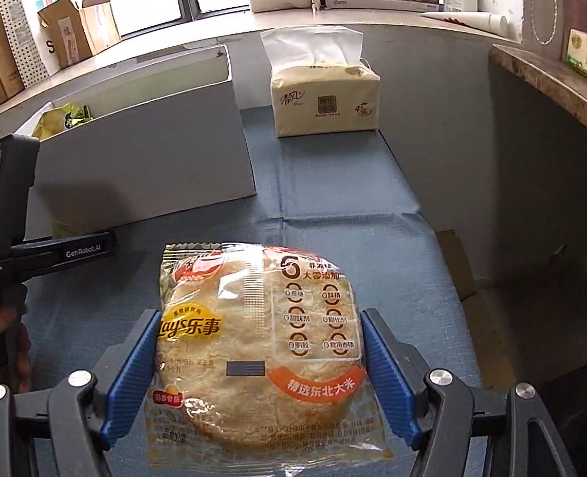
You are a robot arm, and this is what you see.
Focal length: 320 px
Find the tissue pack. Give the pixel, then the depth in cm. (325, 97), 36 cm
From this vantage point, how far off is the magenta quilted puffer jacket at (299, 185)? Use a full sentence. I can't spot any magenta quilted puffer jacket.
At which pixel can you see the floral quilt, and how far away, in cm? There isn't a floral quilt in this view.
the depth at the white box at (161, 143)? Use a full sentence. The depth of the white box at (161, 143) is 25 cm.
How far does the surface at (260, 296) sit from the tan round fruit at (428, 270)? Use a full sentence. I can't spot any tan round fruit.
